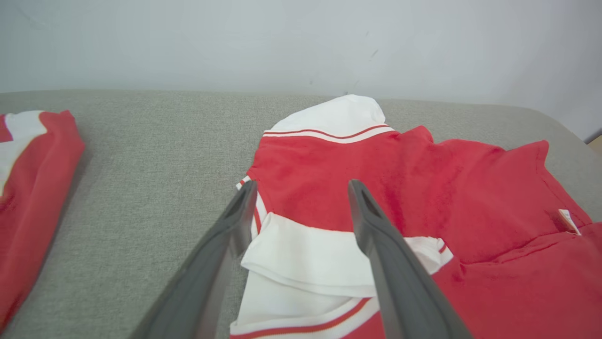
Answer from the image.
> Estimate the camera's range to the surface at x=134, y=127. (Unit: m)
Roughly 0.236 metres from the viewpoint.
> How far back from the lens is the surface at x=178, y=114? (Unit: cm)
Roughly 26.3 centimetres from the viewpoint.
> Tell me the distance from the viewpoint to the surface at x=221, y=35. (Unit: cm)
Depth: 39.0 centimetres.
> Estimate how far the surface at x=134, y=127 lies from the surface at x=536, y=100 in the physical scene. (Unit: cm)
Approximately 103.2 centimetres.
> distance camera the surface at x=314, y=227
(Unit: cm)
18.0 centimetres from the camera.
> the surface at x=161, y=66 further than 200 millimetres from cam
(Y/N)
Y
